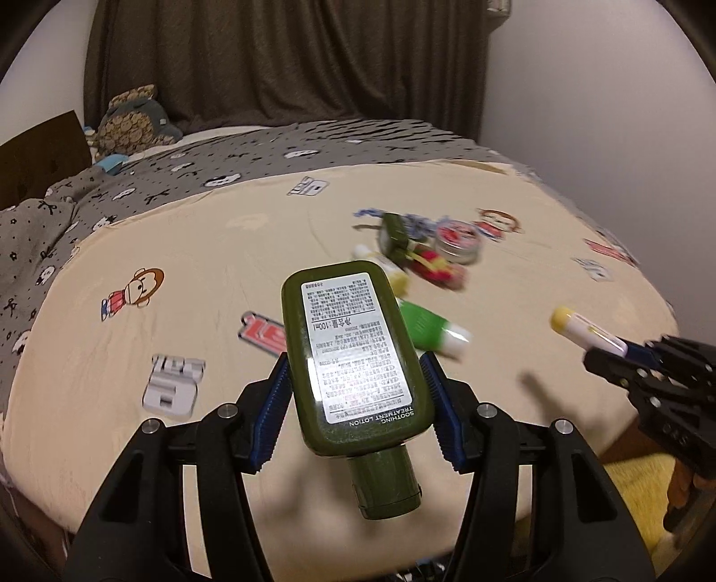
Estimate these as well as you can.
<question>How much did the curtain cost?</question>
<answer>The photo can't show what the curtain cost.</answer>
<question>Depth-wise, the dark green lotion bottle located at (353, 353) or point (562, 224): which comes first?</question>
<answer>The dark green lotion bottle located at (353, 353)</answer>
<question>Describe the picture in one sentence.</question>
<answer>A black gripper holds a dark green lotion bottle over a bed with a cream cartoon-print sheet, where several small items lie in a pile, while another gripper at the right holds a small white and yellow tube.</answer>
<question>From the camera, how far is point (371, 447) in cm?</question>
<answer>8.0 centimeters</answer>
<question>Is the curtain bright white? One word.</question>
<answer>No</answer>
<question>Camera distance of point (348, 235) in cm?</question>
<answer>37.6 centimeters</answer>
